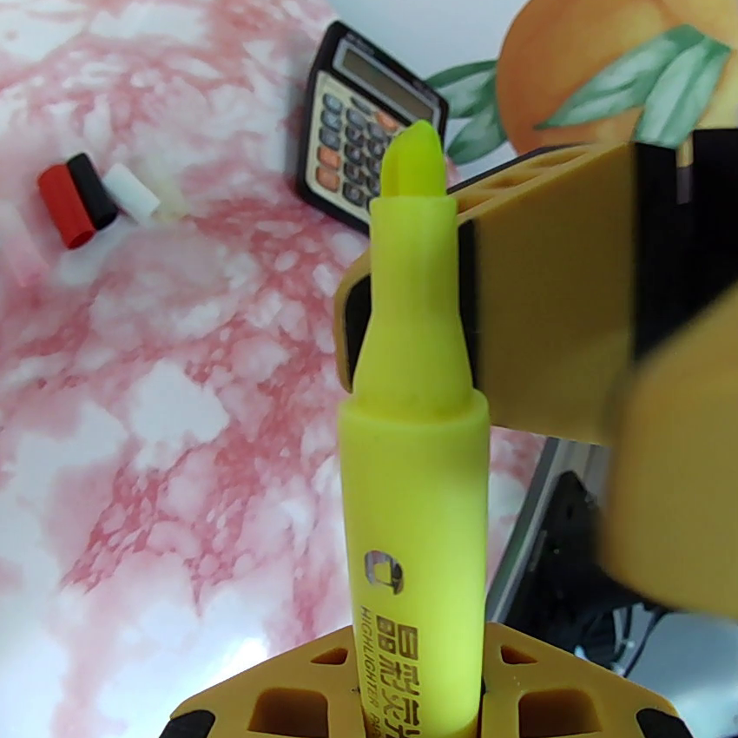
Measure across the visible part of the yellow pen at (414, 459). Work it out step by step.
Actual size ≈ 1.4 cm
Endpoints: (339, 459), (489, 459)
Apparent size = 489 - 339 = 150 px
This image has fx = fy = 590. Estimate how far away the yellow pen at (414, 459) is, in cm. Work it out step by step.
Depth = focal length * actual size / apparent size = 590 * 1.4 / 150 = 5.5 cm
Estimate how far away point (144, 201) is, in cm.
24.9
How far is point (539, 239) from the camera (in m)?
0.088
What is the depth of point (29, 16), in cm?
23.2
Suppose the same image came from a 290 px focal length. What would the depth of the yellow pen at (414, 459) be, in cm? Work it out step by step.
Depth = focal length * actual size / apparent size = 290 * 1.4 / 150 = 2.7 cm
